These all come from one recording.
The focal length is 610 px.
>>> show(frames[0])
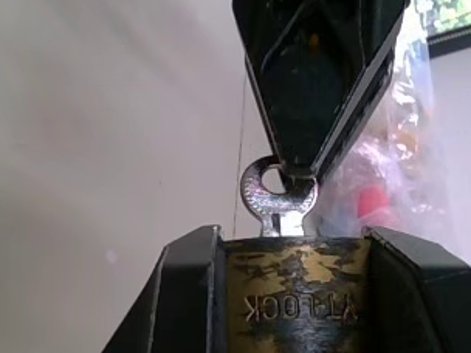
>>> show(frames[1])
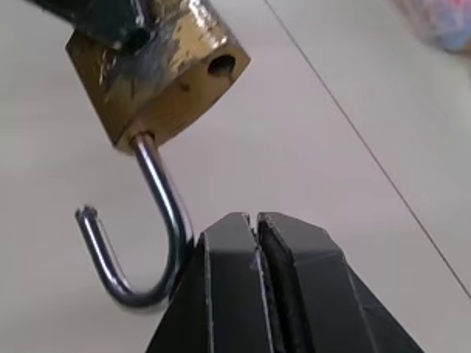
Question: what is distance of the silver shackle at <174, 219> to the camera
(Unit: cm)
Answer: 8.8 cm

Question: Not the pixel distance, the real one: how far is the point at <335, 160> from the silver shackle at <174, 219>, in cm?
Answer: 24.1 cm

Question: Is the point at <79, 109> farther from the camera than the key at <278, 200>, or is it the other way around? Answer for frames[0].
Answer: the point at <79, 109>

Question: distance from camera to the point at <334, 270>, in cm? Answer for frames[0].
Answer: 9.3 cm

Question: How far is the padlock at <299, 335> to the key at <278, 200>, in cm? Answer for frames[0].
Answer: 2.5 cm

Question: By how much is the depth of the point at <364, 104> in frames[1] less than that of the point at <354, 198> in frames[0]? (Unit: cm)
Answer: 7.3 cm

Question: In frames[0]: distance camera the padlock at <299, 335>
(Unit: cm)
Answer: 9.0 cm

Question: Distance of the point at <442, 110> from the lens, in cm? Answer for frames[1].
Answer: 38.2 cm

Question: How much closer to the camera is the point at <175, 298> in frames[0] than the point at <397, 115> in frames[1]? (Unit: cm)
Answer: 29.1 cm

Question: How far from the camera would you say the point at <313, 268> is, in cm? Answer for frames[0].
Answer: 9.3 cm

